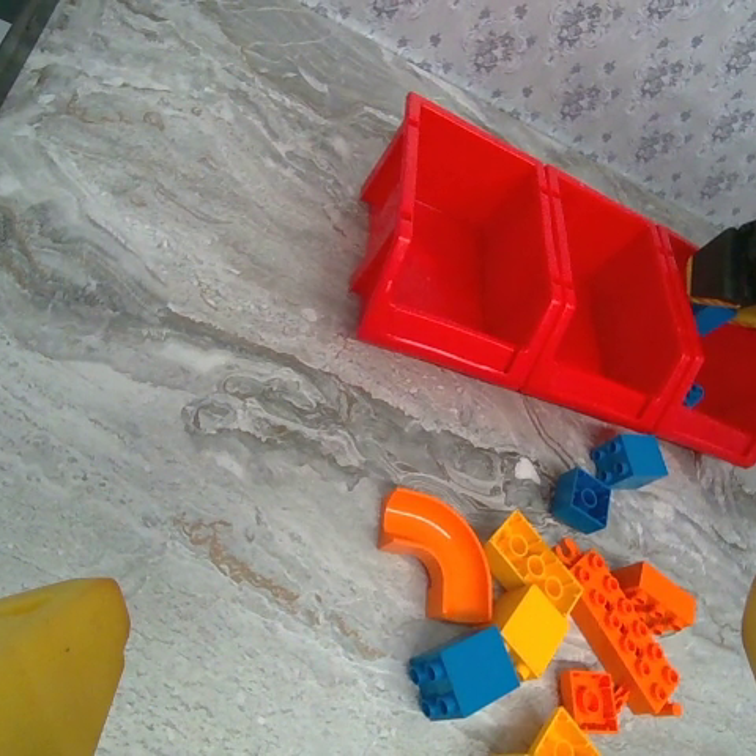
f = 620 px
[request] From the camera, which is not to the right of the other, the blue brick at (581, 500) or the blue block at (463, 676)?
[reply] the blue block
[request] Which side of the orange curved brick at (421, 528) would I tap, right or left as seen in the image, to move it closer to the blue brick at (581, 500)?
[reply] left
